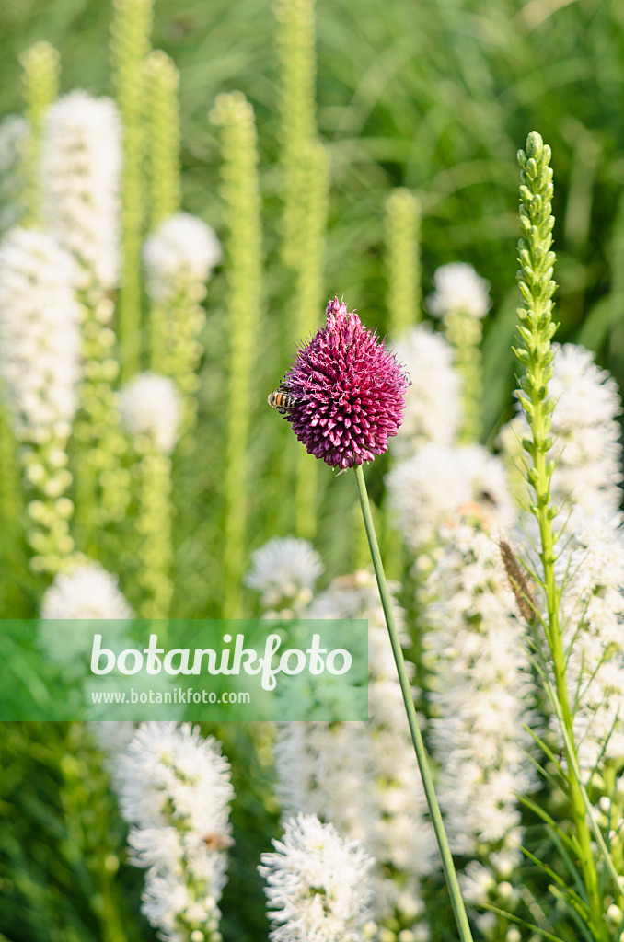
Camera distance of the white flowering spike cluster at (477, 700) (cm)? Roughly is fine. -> 35
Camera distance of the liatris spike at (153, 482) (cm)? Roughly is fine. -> 52
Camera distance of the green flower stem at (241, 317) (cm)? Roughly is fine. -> 55
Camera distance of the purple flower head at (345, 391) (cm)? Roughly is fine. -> 30
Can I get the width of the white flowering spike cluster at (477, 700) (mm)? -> 25
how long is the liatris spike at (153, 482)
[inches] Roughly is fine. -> 4
